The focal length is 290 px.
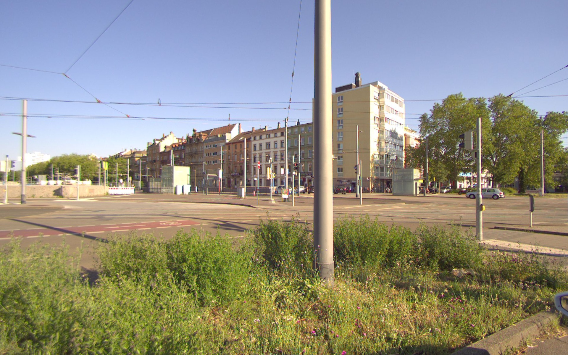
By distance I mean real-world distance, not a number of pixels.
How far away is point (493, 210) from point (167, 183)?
4077 centimetres

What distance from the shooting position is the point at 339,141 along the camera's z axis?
225 ft

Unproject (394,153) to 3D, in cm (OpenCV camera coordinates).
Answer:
(2627, -614, 7060)

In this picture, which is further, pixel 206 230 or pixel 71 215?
pixel 71 215

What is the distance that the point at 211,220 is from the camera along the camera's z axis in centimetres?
1187

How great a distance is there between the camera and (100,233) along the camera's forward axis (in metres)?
8.68

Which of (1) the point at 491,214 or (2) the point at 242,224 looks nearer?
(2) the point at 242,224

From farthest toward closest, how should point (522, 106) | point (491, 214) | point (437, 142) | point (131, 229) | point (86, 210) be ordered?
point (522, 106) > point (437, 142) > point (86, 210) > point (491, 214) > point (131, 229)

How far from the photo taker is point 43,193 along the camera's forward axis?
32.8 metres

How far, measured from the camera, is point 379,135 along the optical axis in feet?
219

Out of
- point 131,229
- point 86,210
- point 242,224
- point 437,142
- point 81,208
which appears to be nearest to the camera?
point 131,229

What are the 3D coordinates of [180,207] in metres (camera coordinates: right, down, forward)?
(-6.63, 1.70, 18.33)

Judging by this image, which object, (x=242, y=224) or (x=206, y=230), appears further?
(x=242, y=224)

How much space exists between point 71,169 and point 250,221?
90.1 ft

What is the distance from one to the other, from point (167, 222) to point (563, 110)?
83.9 metres

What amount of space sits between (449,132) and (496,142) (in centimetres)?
1092

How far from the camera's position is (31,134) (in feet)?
70.2

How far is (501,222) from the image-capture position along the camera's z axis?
39.2 feet

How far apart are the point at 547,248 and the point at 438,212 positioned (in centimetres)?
885

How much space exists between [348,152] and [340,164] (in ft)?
10.4

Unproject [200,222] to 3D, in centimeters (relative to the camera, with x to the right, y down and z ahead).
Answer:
(-341, 161, 1156)

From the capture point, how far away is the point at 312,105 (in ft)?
13.4

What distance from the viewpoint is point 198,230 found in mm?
9601
